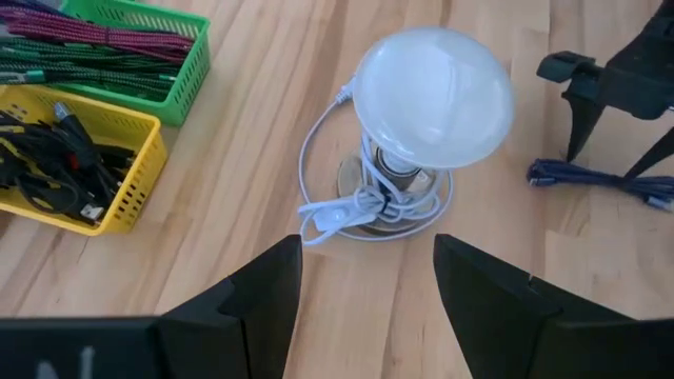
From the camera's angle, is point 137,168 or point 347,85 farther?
point 347,85

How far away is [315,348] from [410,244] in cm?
12.8

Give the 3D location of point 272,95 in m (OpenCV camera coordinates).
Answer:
(-0.076, -0.110, 0.384)

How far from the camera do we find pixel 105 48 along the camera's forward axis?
33.4 cm

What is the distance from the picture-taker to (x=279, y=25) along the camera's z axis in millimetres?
421

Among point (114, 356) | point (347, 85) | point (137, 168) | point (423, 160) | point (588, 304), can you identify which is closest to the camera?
point (114, 356)

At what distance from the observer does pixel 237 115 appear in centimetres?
37.3

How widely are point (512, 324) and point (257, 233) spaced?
285 millimetres

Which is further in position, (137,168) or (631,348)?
(137,168)

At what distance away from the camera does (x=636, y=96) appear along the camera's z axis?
0.248 m

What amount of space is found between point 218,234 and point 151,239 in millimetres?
63

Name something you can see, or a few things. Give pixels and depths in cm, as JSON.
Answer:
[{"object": "lamp", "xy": [432, 95], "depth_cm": 18.9}]

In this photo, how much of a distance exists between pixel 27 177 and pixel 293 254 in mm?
316

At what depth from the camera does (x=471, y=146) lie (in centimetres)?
18.5

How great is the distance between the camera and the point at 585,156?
0.373 meters

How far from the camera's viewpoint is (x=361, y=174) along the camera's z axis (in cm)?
34.8

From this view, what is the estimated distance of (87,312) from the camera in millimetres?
296

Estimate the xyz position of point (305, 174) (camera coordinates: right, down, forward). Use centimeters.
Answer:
(-3.5, -1.9, 35.1)
